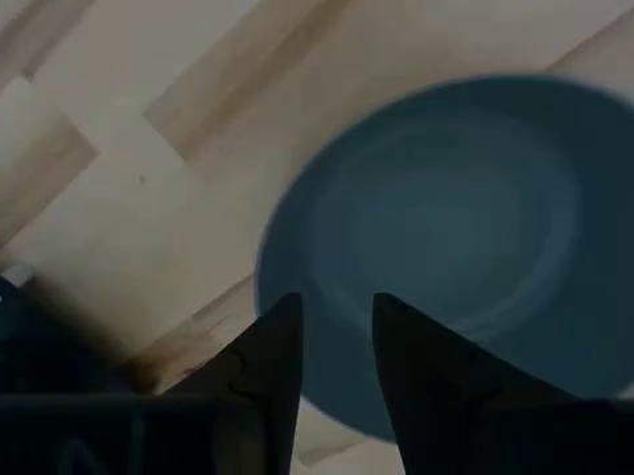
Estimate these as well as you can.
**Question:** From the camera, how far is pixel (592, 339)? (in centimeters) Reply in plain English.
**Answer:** The z-distance from the camera to pixel (592, 339) is 19.3 cm.

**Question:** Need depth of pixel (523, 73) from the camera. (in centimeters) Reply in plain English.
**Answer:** In this image, the depth of pixel (523, 73) is roughly 18.3 cm.

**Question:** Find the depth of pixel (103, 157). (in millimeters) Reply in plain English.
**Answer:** Pixel (103, 157) has a depth from the camera of 201 mm.

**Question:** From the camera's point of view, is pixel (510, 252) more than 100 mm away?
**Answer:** Yes.

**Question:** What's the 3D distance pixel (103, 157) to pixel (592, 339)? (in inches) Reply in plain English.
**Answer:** The estimated distance from pixel (592, 339) to pixel (103, 157) is 9.5 in.

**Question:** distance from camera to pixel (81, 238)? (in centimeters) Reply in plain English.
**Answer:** Pixel (81, 238) is at a depth of 22.0 cm.

